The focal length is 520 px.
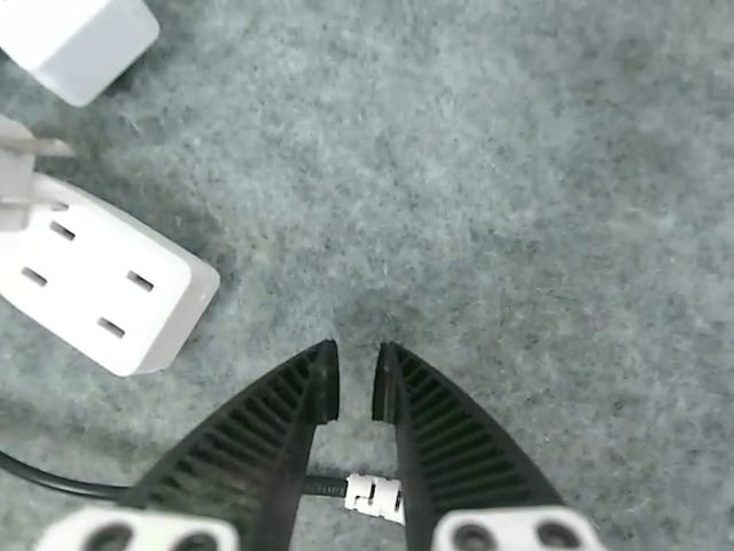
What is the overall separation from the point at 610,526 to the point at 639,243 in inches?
3.22

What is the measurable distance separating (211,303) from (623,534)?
134mm

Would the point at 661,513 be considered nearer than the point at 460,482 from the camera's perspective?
No

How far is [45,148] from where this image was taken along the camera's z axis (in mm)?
117

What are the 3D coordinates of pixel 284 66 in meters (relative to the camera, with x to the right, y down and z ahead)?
(-0.025, -0.057, 0.141)

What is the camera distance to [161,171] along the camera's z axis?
0.14 meters

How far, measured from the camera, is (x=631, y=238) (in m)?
0.15

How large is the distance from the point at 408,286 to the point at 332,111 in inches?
2.06

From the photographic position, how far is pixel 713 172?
0.15 m

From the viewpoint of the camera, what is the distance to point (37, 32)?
10.8cm

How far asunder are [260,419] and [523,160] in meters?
0.10

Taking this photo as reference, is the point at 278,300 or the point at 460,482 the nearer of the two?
the point at 460,482

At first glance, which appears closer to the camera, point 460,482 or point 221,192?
point 460,482

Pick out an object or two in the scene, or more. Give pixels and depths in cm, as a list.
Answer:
- socket (98, 287): 11.6 cm

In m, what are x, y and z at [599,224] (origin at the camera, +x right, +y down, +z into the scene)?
(0.063, -0.015, 0.148)

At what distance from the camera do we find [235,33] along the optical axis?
13.9 cm

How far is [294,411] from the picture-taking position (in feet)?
0.33

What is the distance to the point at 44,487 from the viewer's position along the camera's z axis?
0.450 feet
